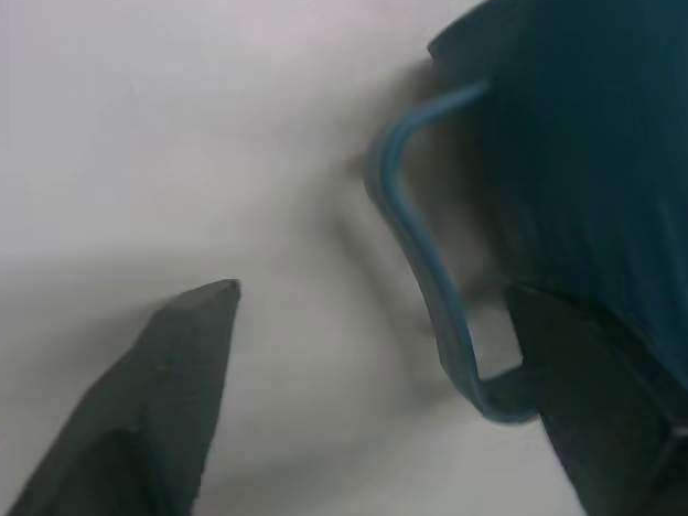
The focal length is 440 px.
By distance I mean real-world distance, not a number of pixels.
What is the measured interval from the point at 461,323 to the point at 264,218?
0.055 m

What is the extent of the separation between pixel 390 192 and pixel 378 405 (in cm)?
6.6

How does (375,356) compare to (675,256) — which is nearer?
(675,256)

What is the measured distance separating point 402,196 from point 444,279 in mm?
21

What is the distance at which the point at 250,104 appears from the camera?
4.25 inches

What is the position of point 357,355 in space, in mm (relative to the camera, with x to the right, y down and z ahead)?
(4, 28, 123)

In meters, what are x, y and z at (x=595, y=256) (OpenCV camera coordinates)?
(0.047, 0.000, 0.082)

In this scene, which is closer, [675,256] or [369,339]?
[675,256]

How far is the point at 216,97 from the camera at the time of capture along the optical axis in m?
0.105

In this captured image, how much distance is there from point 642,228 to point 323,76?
0.080m

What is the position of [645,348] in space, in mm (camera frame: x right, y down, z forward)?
(47, 14, 68)

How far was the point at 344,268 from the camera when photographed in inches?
4.69

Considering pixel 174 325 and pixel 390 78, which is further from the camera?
pixel 390 78

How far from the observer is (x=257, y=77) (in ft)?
0.353

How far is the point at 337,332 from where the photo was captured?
0.395 feet

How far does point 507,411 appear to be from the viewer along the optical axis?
0.098 m

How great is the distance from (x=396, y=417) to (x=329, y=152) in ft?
0.256

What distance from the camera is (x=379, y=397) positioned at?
0.411ft

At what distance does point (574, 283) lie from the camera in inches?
3.31

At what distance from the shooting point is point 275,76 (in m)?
0.109
